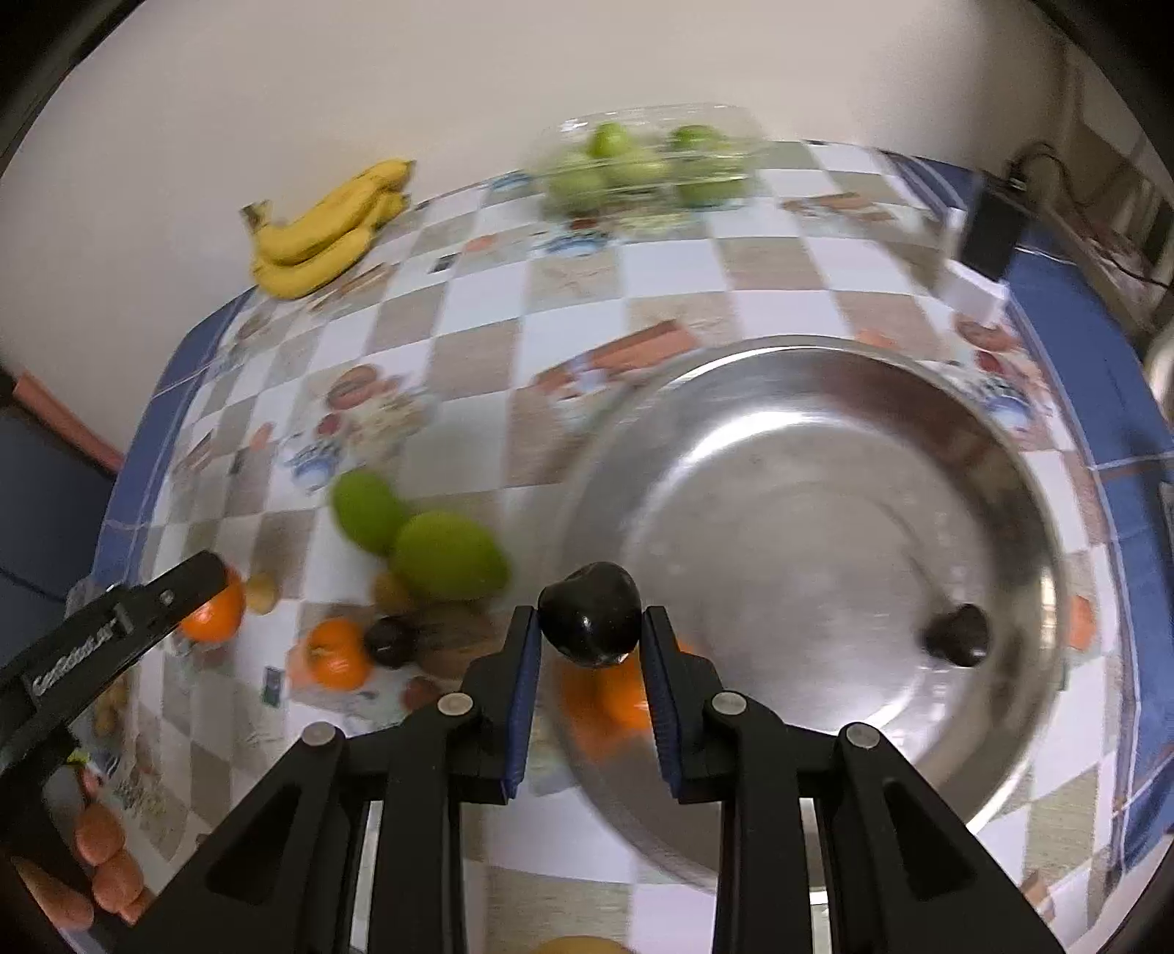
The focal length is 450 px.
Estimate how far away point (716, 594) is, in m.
0.18
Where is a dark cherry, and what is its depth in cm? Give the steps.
Location: (588, 614)
Opposite edges: (549, 641), (638, 594)
Apparent span = sqrt((638 - 549)^2 + (641 - 594)^2) = 101 px
Physical span ≈ 2.7 cm
Distance = focal length * physical span / apparent span = 450 * 2.7 / 101 = 12.0 cm
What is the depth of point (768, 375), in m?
0.19
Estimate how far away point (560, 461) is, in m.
0.22
